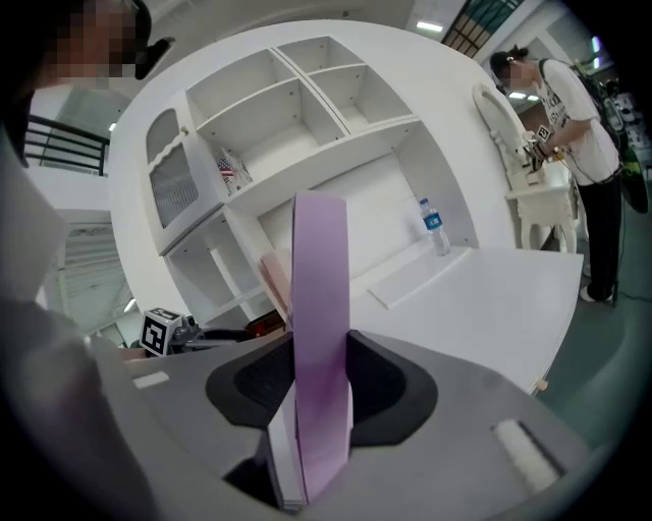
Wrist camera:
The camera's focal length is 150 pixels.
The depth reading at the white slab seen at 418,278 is 489mm.
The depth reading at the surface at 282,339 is 95mm.
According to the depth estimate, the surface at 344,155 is 454mm from the camera.
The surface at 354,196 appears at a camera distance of 643mm.
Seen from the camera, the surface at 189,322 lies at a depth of 231mm.
